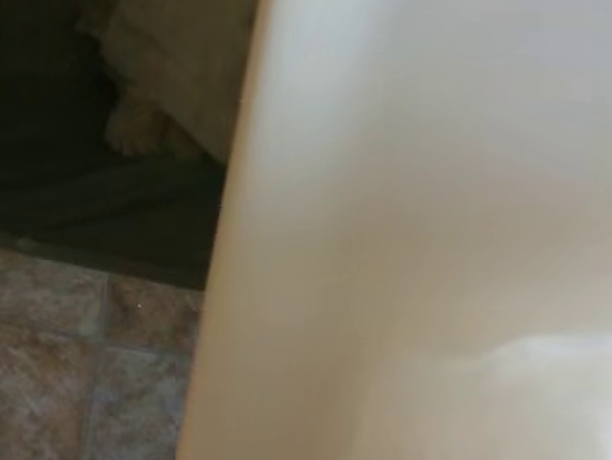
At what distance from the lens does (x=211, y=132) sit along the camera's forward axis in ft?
2.620

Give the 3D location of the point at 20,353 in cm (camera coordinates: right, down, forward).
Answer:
(-30.1, 13.0, 101.7)

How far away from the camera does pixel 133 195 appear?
70.5cm

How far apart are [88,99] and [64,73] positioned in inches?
1.76

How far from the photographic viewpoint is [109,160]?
792 mm

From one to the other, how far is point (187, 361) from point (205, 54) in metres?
0.360

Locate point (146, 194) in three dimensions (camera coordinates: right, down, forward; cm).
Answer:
(-11.7, -2.6, 71.5)

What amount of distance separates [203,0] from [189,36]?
30 millimetres

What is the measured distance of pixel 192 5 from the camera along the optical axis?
2.543 feet

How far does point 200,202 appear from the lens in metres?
0.729

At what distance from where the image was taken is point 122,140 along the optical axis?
82.7 cm

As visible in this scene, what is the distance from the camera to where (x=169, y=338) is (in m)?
1.006

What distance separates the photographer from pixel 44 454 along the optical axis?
1.028 meters

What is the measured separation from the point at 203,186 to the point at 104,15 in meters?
0.161

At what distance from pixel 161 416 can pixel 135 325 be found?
0.101m

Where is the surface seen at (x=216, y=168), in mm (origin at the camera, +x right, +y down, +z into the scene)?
(-75, -52, 821)

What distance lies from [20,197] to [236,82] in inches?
8.37

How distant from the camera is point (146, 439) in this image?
1020 millimetres
